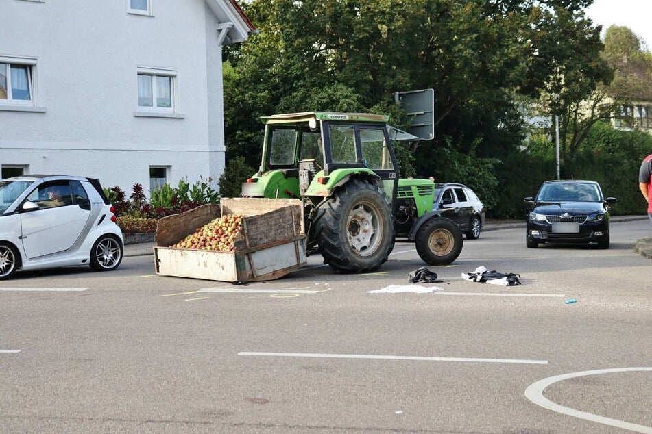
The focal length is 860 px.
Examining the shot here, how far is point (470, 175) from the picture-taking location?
3428cm

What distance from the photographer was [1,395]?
5906mm

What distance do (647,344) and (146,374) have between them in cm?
434

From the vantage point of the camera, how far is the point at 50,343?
7.83 m

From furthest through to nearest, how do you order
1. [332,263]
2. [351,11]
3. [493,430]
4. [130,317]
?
1. [351,11]
2. [332,263]
3. [130,317]
4. [493,430]

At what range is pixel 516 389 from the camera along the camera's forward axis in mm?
5969

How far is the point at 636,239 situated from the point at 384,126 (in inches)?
439

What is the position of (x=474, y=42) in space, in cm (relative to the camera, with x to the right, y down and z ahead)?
(497, -583, 2858)

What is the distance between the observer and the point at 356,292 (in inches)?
445

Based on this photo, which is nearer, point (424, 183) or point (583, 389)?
point (583, 389)

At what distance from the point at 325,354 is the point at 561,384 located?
6.57 feet

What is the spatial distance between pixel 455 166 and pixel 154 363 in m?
27.3

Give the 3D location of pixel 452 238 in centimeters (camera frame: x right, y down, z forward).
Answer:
(219, 38, 1489)

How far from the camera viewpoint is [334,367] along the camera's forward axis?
6.69 meters

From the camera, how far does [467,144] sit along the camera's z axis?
35.5 m

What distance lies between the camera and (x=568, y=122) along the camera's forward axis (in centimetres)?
4528

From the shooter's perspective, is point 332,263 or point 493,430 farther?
point 332,263

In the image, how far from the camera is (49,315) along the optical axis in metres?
9.56

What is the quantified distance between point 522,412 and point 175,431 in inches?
84.8

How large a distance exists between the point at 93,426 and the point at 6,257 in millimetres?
8947

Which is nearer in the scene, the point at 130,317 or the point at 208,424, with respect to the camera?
the point at 208,424

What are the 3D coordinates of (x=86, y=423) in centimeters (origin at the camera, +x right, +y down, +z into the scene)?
(-146, 126, 522)

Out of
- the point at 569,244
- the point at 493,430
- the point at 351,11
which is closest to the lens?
the point at 493,430
